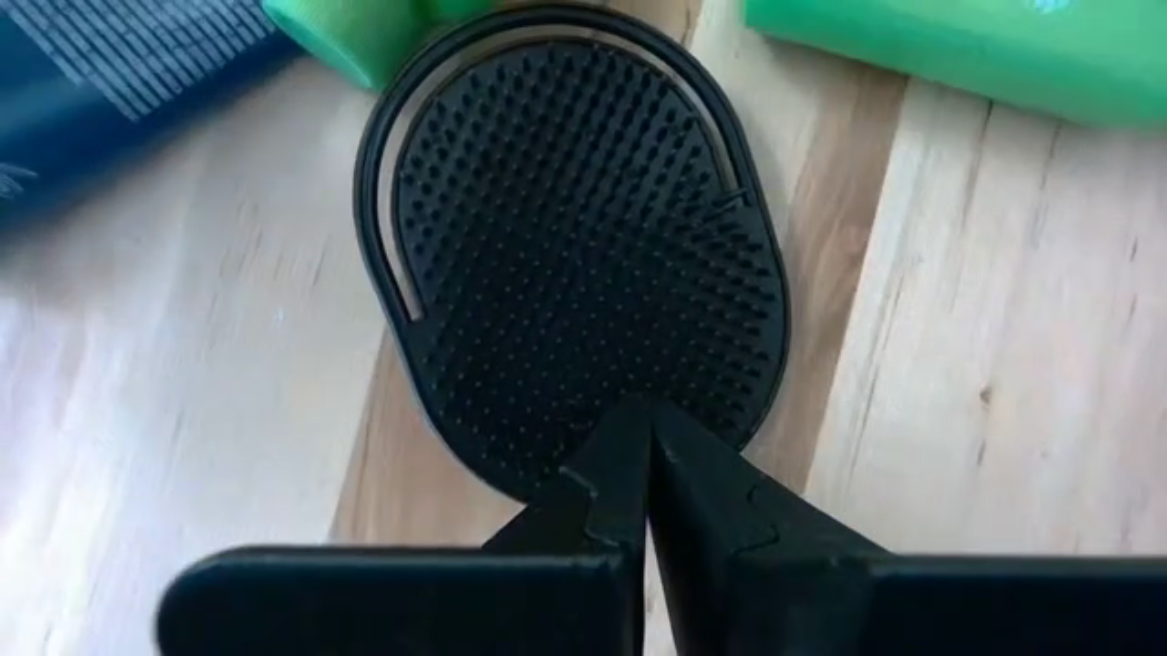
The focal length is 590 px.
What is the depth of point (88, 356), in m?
0.118
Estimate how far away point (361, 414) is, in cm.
11.8
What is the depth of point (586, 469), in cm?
7.5
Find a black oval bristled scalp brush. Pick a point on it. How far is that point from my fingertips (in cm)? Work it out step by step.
Where the fingertips would meet: pixel (642, 436), depth ≈ 11.0 cm
Black oval bristled scalp brush: pixel (580, 219), depth ≈ 11.5 cm
Ahead = object depth − fingertip depth = 11.5 − 11.0 = 0.5 cm
Right of the fingertips ≈ -1.1 cm
Down from the fingertips ≈ -4.1 cm
Total distance = √(ahead² + right² + down²) = √(0.5² + (-1.1)² + (-4.1)²) = 4.3 cm
